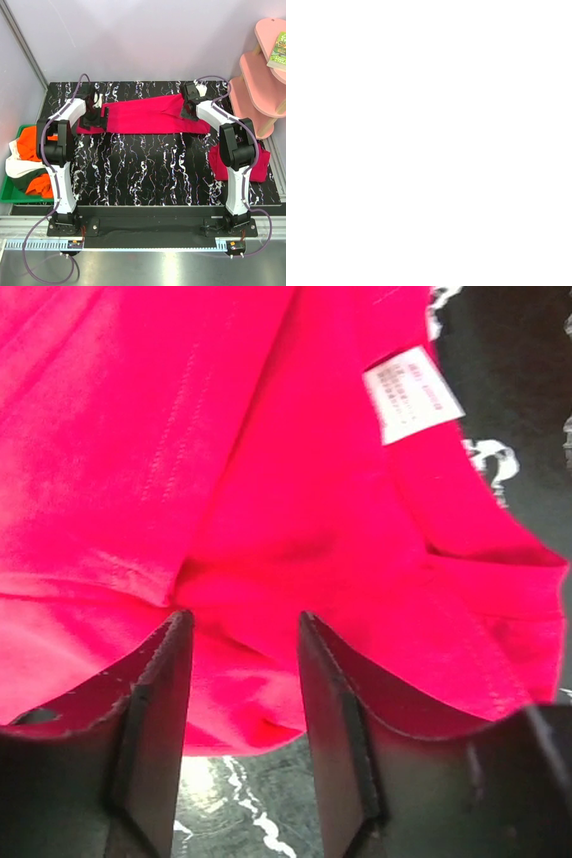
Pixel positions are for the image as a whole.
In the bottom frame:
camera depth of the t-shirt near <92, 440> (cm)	16.3
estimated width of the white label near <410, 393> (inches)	0.8
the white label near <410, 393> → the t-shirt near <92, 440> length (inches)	4.0
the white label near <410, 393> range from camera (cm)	14.9
